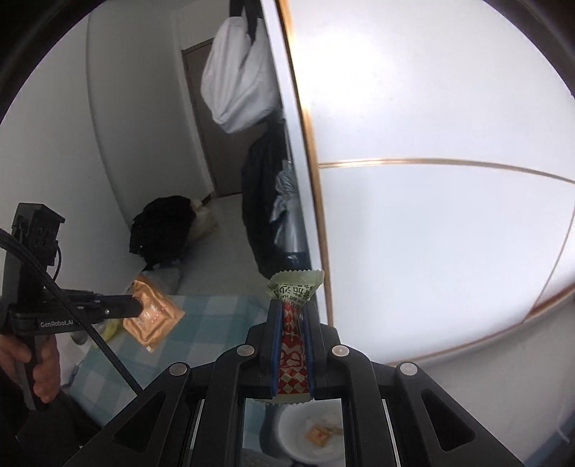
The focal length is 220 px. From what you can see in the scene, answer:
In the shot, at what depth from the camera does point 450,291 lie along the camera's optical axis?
1.223 feet

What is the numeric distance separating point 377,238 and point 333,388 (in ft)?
0.925

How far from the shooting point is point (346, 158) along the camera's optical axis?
256 mm

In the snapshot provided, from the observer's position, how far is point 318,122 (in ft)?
0.761

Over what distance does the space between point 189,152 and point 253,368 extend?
2.630 meters

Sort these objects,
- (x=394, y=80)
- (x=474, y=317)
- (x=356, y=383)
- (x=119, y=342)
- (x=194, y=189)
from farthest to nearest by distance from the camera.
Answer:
(x=194, y=189) > (x=474, y=317) > (x=119, y=342) > (x=394, y=80) > (x=356, y=383)

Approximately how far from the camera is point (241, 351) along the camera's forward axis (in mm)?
77

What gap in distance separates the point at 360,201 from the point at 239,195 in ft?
7.817

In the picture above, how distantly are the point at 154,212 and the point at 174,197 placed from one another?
226 millimetres

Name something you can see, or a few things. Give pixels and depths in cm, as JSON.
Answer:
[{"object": "white bin", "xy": [312, 431], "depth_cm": 48.3}]

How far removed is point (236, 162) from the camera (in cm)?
241.2

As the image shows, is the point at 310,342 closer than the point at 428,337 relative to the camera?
Yes

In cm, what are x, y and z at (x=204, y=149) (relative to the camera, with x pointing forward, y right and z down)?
(231.2, -106.6, -120.6)

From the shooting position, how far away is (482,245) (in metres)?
0.306

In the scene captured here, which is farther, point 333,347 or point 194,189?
point 194,189

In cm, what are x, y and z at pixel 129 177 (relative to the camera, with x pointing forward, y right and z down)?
(126.0, -122.5, -54.0)

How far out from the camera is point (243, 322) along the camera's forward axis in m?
0.417

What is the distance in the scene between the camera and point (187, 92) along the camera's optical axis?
1.867 metres
